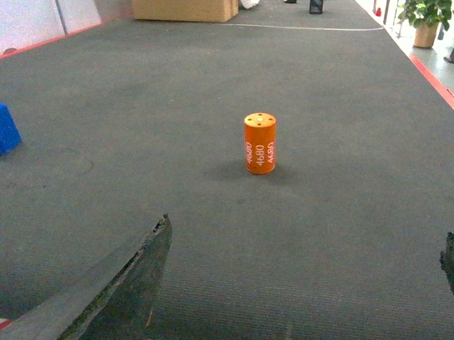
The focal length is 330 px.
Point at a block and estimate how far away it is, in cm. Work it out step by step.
Location: (7, 137)
Opposite edges: (7, 107), (7, 152)
Size in the image = 152 - 107 = 45 px
Physical size ≈ 7.5 cm
Distance = focal length * physical size / size in the image = 330 * 7.5 / 45 = 55.0 cm
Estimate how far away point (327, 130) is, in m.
0.622
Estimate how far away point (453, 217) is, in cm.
42.0
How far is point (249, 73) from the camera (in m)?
0.913
